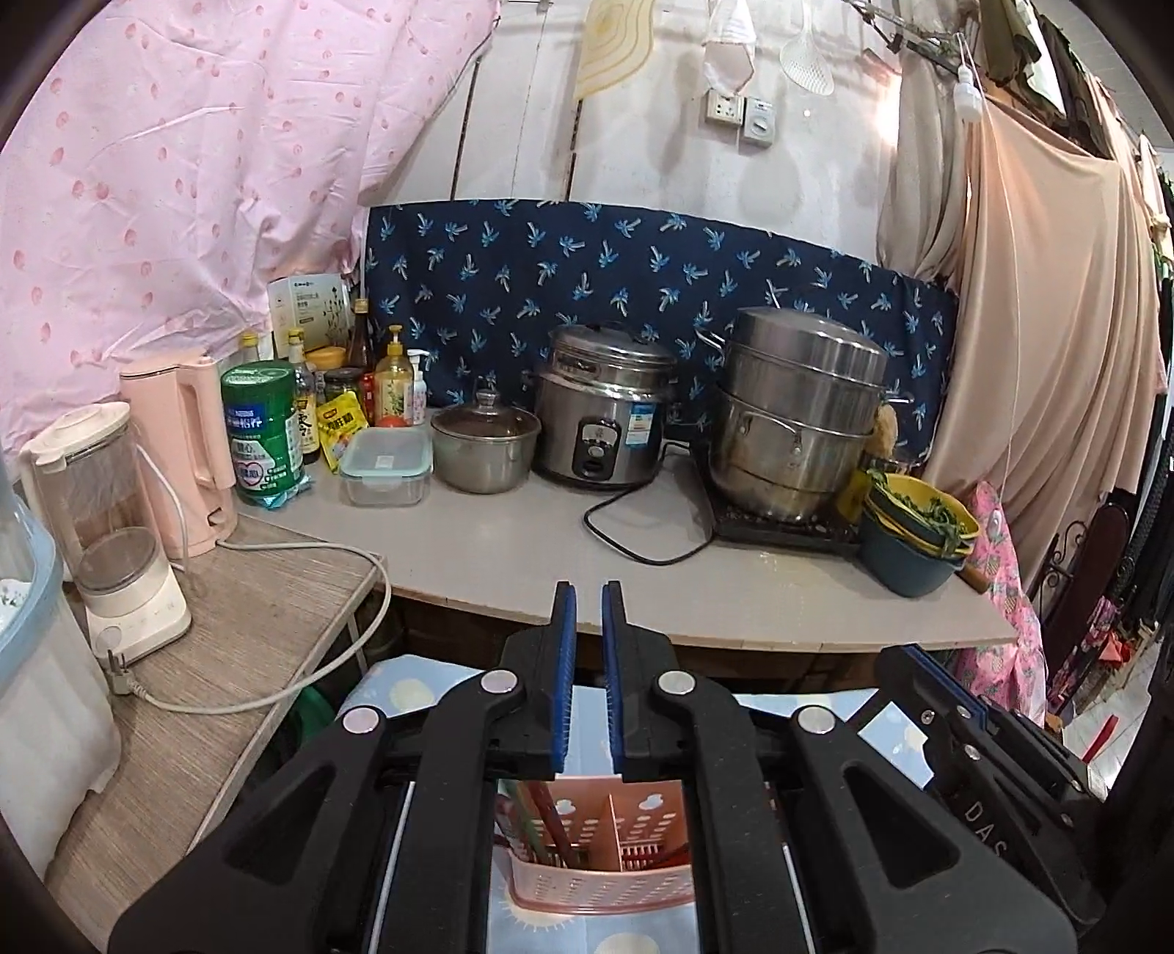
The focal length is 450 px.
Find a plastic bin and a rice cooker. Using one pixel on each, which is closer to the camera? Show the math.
Plastic bin: at (385, 468), depth ≈ 63.0 cm
Rice cooker: at (605, 385), depth ≈ 71.7 cm
Compare the depths: 63.0 < 71.7
Closer: plastic bin
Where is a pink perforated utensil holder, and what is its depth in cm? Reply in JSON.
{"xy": [605, 816], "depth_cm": 22.8}
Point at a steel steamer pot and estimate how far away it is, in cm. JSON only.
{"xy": [800, 392], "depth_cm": 60.2}
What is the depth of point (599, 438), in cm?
73.8
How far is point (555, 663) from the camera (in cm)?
8.8
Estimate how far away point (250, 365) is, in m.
0.554
